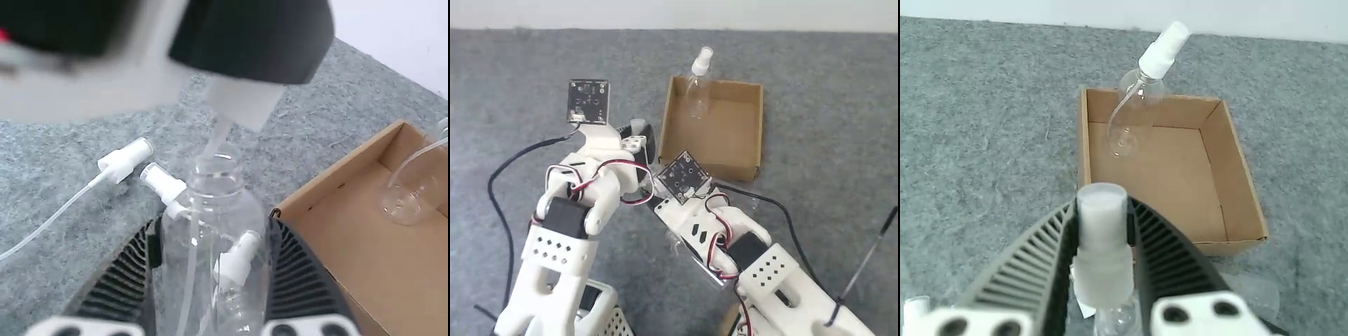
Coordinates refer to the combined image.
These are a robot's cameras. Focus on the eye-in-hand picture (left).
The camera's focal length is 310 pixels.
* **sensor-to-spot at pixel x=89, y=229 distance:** 0.227 meters.
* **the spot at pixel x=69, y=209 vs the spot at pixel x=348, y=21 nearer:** The spot at pixel x=69, y=209.
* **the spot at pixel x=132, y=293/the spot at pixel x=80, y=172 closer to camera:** The spot at pixel x=132, y=293.
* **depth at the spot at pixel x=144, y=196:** 0.247 meters.
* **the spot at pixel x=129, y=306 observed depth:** 0.083 meters.
